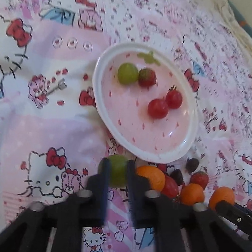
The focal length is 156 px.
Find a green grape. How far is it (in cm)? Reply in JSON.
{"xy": [127, 73], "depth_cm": 21.4}
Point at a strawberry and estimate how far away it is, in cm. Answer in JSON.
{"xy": [147, 77], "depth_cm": 22.7}
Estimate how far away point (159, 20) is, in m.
0.325
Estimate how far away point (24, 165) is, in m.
0.130
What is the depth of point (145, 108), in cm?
23.9
